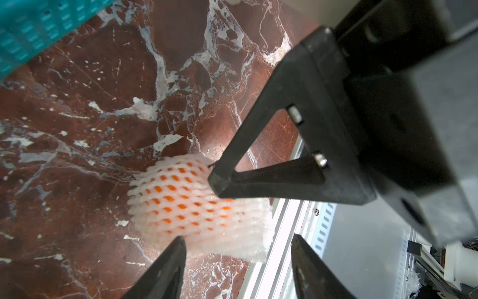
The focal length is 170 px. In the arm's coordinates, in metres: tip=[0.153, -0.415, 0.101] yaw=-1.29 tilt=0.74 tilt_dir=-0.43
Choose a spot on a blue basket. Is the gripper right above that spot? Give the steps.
Blue basket: pixel (45, 16)
Where the gripper would land: (224, 233)
Error right in the picture ~ -0.095 m
Error up in the picture ~ 0.116 m
Picture right, in the arm's axes = (cos(yaw), sin(yaw)) = (cos(-1.29), sin(-1.29)) = (0.277, -0.961)
Picture up, in the arm's axes = (-sin(yaw), cos(yaw)) = (0.961, 0.277)
Move = error right * picture right + error up * picture up = -0.095 * (0.277, -0.961) + 0.116 * (0.961, 0.277) = (0.085, 0.123) m
Target = tip + move = (0.153, -0.415) + (0.085, 0.123) = (0.238, -0.292) m
Distance to move = sqrt(0.085**2 + 0.123**2) = 0.150 m
Lined up (within 0.02 m)? 0.150 >= 0.02, so no
